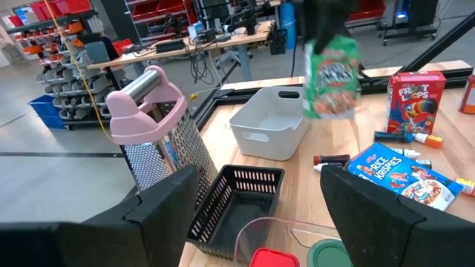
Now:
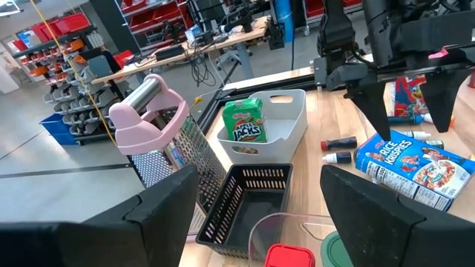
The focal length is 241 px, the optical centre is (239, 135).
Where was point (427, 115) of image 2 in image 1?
[418, 134]
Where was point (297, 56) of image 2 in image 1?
[297, 64]
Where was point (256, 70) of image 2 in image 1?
[255, 73]
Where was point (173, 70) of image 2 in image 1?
[171, 64]
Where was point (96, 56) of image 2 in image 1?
[94, 41]
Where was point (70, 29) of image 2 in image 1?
[71, 11]
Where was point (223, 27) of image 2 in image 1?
[226, 26]
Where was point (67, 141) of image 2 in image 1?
[55, 124]
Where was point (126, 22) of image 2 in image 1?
[129, 10]
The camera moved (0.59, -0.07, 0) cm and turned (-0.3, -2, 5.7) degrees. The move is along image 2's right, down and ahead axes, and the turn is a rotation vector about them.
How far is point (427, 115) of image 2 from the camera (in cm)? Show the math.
Same point in image 1: (418, 134)
Lens distortion: small
Corrected for the turn = (418, 134) rotated by (0.3, 2, -5.7) degrees = (430, 114)
Shift in x = 430 - 427 = 3 px, too small to triangulate
Depth by eye: about 44.3 cm
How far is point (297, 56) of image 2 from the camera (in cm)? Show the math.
Same point in image 1: (297, 64)
Lens distortion: small
Corrected for the turn = (297, 64) rotated by (0.3, 2, -5.7) degrees = (299, 56)
Shift in x = 299 - 297 = 2 px, too small to triangulate
Depth by eye: about 332.2 cm
